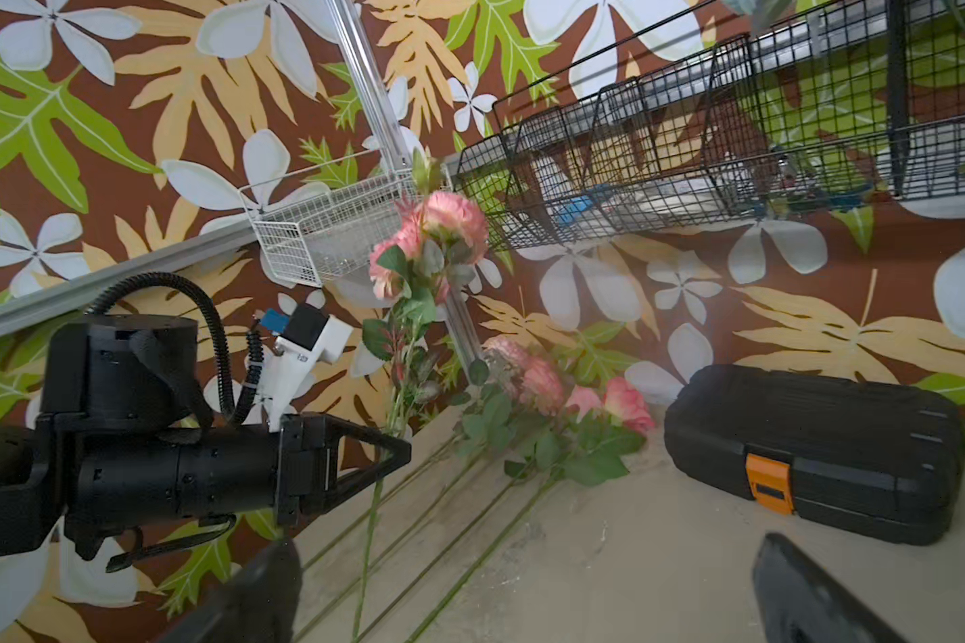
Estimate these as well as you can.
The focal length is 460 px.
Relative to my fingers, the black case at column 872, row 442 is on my right.
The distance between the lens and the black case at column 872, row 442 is 0.396 metres.
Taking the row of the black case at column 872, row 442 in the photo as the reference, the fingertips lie below it.
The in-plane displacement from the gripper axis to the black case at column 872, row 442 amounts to 0.300 metres right and 0.191 metres down.
